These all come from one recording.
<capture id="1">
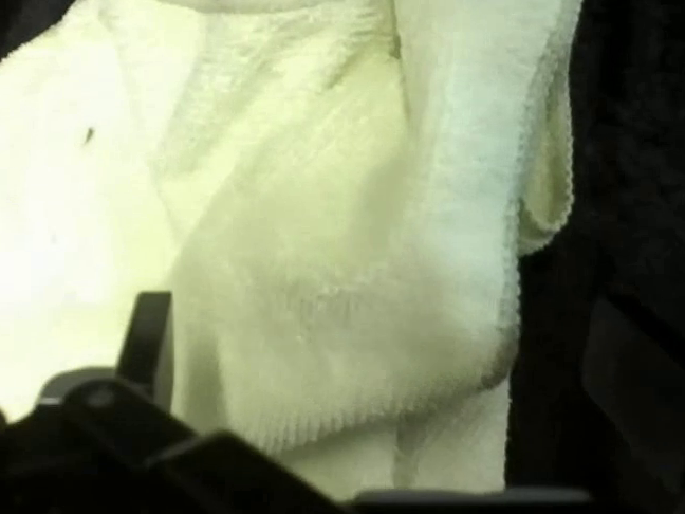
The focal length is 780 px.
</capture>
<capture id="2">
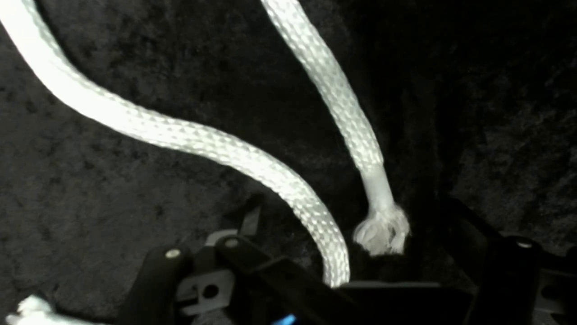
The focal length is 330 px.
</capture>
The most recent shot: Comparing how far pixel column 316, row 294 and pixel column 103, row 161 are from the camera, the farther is pixel column 103, row 161.
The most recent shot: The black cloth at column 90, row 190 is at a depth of 0.162 metres.
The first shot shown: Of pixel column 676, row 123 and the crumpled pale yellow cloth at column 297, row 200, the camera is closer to the crumpled pale yellow cloth at column 297, row 200.
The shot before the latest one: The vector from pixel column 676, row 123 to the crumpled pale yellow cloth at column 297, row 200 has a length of 0.120 metres.
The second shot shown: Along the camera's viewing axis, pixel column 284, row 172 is 0.158 metres out.
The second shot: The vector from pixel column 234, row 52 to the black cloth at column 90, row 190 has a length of 0.097 metres.
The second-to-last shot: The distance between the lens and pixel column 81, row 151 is 0.215 metres.
